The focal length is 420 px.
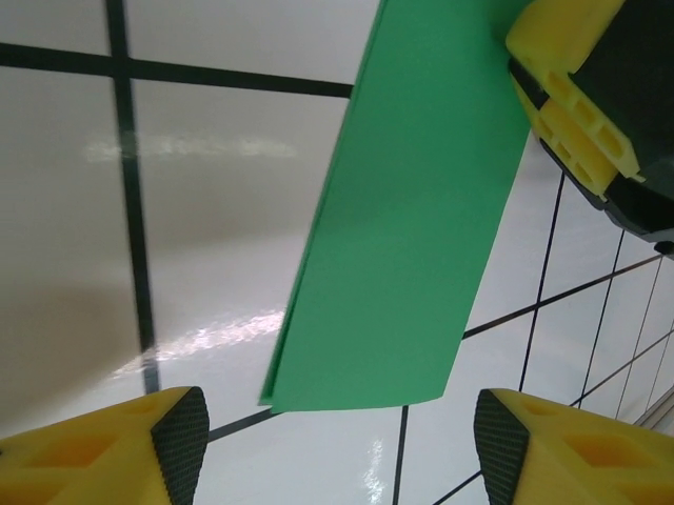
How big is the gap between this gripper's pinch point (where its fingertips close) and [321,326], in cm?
4.6

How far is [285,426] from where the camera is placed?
0.141 metres

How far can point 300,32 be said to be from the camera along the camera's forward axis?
0.352 feet

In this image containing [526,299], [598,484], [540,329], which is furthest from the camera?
[540,329]

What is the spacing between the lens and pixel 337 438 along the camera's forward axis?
159mm

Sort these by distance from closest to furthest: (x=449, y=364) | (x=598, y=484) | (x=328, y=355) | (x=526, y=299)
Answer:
(x=598, y=484), (x=328, y=355), (x=449, y=364), (x=526, y=299)

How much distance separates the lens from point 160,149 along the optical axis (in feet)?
0.312

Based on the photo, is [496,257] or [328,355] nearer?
[328,355]

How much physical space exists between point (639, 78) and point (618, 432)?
89 millimetres

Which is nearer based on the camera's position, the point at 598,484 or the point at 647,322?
the point at 598,484

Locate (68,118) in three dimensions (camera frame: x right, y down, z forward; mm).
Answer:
(-54, -28, 83)

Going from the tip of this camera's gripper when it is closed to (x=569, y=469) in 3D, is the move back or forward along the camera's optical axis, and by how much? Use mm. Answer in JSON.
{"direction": "back", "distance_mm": 35}

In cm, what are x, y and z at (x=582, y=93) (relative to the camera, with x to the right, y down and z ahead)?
(6.8, -4.5, 11.3)

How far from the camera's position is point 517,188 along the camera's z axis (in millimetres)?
187

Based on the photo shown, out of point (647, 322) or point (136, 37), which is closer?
point (136, 37)

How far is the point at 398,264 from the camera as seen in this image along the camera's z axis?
152 millimetres

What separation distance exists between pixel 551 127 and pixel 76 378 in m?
0.173

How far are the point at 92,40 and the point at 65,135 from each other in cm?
2.0

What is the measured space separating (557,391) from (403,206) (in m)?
0.219

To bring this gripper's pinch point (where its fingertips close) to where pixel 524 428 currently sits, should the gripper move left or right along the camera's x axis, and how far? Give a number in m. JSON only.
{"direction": "right", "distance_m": 0.031}

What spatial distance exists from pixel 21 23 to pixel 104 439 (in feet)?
0.250

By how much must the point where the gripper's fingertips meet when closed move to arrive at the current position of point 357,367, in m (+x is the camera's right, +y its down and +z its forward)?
(0.007, 0.008, 0.061)

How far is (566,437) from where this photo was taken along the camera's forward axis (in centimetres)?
6.9

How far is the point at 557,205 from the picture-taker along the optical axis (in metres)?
0.214

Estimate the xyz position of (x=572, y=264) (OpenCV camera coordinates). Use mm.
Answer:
(139, 6, 243)

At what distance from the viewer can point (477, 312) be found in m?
0.194

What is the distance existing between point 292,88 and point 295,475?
0.130 metres
